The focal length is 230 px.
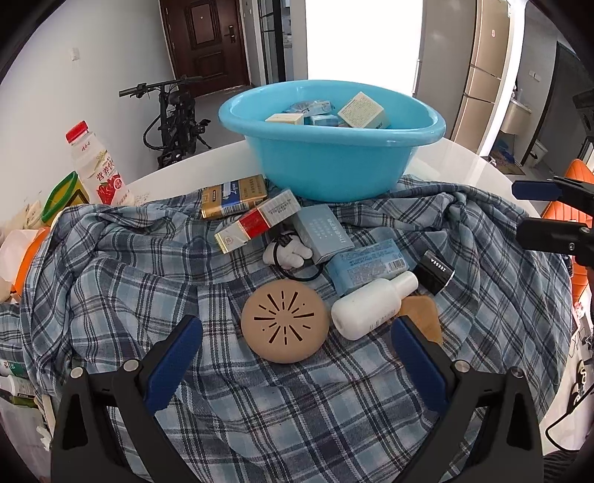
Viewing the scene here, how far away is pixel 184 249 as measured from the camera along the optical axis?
22.5 cm

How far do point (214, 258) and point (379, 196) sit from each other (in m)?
0.221

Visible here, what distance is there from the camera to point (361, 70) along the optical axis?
1194 millimetres

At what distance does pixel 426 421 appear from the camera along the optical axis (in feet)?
0.468

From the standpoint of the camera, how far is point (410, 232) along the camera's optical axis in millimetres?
248

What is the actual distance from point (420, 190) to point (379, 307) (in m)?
0.180

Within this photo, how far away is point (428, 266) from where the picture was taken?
0.211 metres

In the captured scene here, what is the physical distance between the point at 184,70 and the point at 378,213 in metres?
4.144

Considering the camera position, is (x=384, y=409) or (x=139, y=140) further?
(x=139, y=140)

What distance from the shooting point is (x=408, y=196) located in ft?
0.891

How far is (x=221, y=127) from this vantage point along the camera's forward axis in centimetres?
212.2

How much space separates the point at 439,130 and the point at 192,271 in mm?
319

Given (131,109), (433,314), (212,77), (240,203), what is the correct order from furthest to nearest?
(212,77) → (131,109) → (240,203) → (433,314)

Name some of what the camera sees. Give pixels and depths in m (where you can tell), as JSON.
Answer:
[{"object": "plaid cloth", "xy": [148, 268]}, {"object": "drink bottle", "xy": [98, 167]}, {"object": "small white toy", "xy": [288, 254], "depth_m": 0.232}, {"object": "round tan disc", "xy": [284, 326], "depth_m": 0.197}, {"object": "white bottle", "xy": [372, 305], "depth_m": 0.182}, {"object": "gold carton", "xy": [234, 196], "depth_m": 0.277}]

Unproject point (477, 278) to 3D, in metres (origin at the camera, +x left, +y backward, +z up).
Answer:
(-0.204, -0.196, -0.031)

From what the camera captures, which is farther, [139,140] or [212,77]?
[212,77]

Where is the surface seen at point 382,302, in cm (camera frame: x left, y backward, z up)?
(-7.5, -18.5, -4.5)

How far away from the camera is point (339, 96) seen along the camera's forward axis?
355mm
